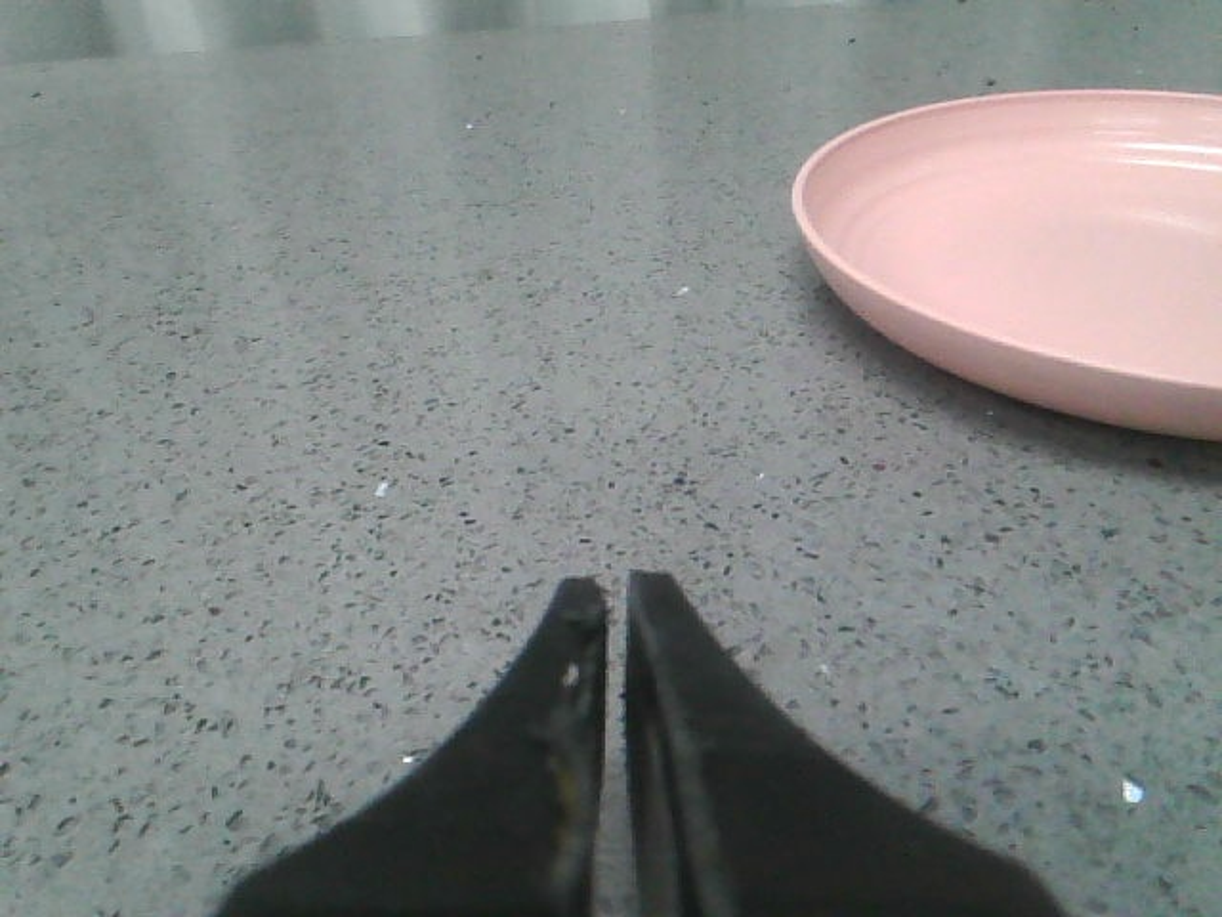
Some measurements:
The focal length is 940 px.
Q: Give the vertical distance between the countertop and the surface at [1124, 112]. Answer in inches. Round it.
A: 1
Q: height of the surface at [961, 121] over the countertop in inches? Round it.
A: 1
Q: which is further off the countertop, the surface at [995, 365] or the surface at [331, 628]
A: surface at [995, 365]
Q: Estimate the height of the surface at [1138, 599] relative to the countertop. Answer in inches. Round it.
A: 0
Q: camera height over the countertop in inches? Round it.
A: 5
